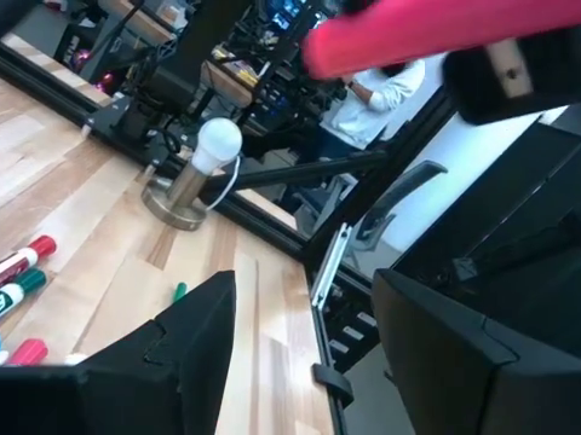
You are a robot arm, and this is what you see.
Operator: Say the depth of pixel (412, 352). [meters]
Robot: 0.085
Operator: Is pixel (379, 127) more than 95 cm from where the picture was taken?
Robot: yes
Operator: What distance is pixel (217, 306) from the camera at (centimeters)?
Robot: 8.0
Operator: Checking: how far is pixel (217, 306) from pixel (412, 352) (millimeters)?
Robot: 43
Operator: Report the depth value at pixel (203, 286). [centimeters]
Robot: 9.2
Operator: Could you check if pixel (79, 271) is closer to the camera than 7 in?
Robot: no
